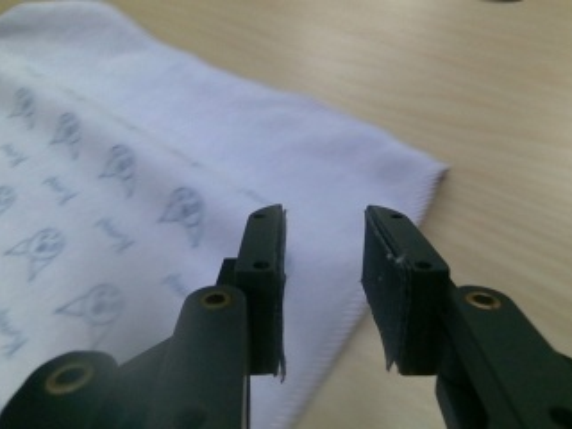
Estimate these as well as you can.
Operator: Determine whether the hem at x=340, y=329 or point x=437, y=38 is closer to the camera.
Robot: the hem at x=340, y=329
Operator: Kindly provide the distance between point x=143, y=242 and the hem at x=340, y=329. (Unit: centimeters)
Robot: 10.7 cm
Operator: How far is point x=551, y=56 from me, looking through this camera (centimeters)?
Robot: 24.2 cm
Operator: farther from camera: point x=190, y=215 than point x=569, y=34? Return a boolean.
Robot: false
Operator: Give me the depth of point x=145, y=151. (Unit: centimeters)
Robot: 22.6 cm
